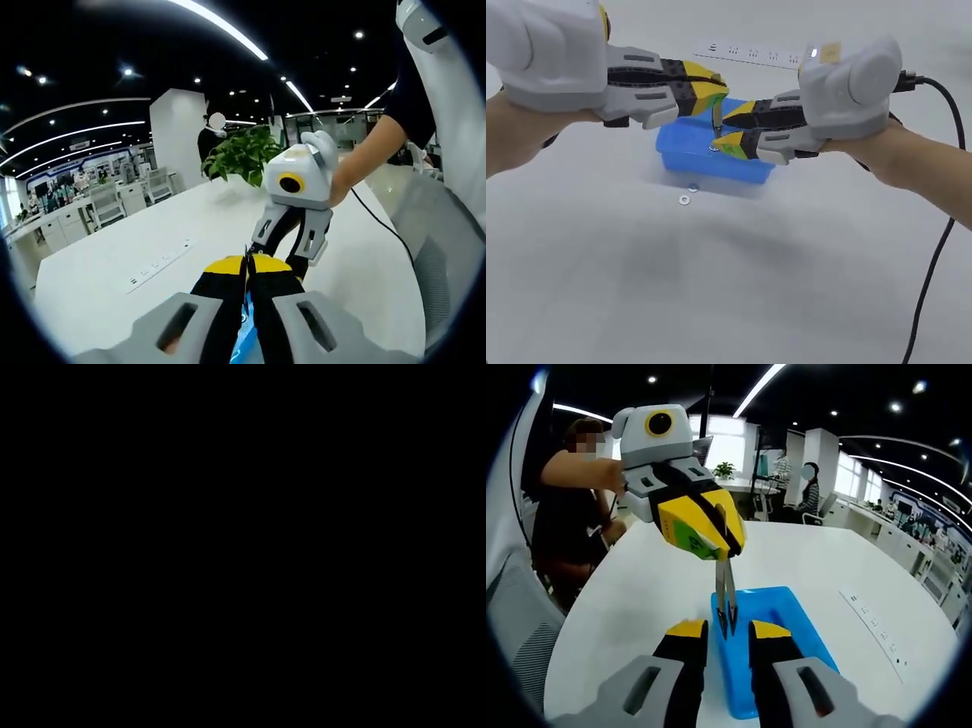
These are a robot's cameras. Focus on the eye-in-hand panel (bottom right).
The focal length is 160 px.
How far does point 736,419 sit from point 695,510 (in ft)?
15.138

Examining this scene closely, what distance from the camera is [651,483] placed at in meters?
0.105

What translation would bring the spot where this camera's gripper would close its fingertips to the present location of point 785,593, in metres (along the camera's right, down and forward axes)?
(0.082, 0.007, 0.106)

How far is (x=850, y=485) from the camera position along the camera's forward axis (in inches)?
154.92

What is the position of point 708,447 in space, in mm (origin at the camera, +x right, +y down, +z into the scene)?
(-99, -455, 611)

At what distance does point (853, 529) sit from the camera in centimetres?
229.9

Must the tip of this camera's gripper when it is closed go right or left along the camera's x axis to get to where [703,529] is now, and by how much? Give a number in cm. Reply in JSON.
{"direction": "left", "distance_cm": 1.8}

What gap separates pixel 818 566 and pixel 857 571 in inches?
6.12

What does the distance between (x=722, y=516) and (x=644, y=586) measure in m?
0.262

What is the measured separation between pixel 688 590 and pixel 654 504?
8.68 inches

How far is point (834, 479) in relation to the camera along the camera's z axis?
3240 millimetres

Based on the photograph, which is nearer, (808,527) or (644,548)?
(644,548)

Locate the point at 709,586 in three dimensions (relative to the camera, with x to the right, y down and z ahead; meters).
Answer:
(-0.040, 0.072, 0.300)

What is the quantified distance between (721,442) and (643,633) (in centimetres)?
438.5

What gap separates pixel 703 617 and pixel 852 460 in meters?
6.190

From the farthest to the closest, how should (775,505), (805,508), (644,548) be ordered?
(775,505) > (805,508) > (644,548)

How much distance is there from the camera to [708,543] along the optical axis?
0.078 meters

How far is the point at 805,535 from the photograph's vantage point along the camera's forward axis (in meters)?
0.595

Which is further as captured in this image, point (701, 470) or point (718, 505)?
point (701, 470)

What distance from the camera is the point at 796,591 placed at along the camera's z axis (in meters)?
0.304

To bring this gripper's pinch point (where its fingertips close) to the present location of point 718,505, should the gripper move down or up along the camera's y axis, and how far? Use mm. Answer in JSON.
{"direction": "up", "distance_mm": 88}

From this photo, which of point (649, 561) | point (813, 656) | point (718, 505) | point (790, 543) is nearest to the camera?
point (718, 505)

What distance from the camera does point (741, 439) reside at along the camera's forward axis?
3507 millimetres

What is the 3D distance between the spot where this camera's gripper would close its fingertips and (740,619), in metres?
0.119

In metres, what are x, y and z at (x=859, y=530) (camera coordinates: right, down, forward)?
(2.462, -0.355, 2.310)

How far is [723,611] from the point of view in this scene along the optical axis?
115 mm

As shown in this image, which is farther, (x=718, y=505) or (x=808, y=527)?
(x=808, y=527)
